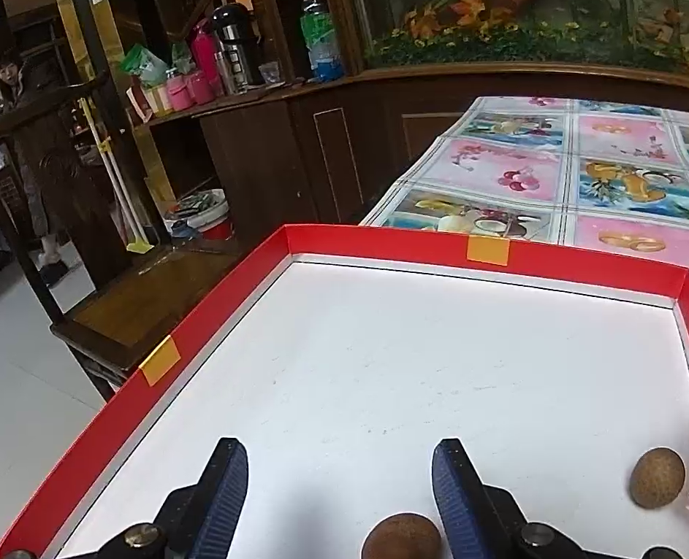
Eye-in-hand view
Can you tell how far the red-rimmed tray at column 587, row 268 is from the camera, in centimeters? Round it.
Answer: 23
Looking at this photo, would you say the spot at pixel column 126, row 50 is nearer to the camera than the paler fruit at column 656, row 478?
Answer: no
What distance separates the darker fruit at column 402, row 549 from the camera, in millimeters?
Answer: 116
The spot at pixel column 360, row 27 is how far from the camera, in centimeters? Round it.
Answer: 136
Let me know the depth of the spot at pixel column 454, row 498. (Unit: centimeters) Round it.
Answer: 9
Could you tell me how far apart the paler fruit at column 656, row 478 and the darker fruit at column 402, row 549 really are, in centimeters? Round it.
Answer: 9
